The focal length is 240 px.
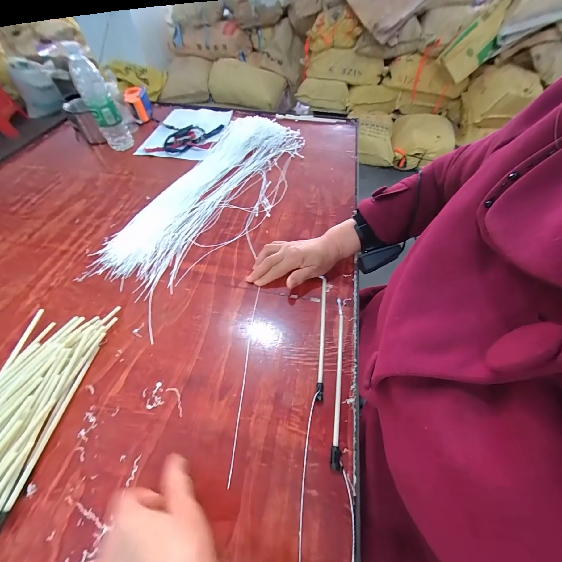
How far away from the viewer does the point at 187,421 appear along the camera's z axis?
30.7cm

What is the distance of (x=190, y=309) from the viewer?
40.0 cm

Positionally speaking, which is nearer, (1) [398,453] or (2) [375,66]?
(1) [398,453]

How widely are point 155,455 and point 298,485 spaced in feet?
0.57

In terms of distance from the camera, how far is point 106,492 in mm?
269

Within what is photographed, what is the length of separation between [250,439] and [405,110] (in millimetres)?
2584

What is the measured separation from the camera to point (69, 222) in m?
0.51

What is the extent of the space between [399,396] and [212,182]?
56.8 centimetres

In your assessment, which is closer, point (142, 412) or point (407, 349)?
point (407, 349)

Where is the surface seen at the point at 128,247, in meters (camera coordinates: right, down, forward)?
(-0.278, -0.061, 0.439)

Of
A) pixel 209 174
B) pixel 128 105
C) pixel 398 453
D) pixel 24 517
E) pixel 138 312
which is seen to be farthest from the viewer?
pixel 128 105

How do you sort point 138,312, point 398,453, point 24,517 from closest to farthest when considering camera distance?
point 398,453 → point 24,517 → point 138,312

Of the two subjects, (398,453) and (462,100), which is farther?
(462,100)

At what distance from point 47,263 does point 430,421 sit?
0.62 m

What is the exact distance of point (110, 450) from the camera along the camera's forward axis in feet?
0.96

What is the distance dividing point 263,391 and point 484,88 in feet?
7.37

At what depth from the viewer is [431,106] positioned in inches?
78.03

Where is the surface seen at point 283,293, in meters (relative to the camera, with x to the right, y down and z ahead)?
(0.005, 0.021, 0.419)

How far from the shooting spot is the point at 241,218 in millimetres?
523

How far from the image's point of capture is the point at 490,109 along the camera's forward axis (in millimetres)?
1615

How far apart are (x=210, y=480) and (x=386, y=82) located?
274.4 centimetres

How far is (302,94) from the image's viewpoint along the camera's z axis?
6.819 ft

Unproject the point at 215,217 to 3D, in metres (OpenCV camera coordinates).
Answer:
(-0.141, -0.136, 0.516)
